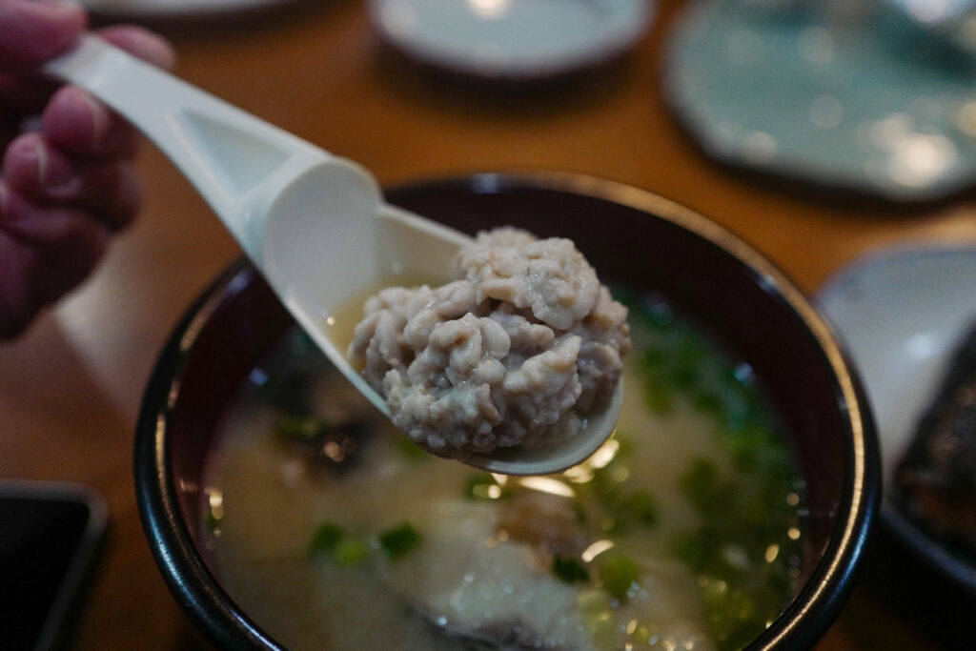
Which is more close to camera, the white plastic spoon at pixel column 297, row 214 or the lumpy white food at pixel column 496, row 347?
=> lumpy white food
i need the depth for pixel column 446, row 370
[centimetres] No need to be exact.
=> 17
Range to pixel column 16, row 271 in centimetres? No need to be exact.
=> 21
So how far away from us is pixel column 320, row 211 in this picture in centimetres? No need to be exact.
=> 20
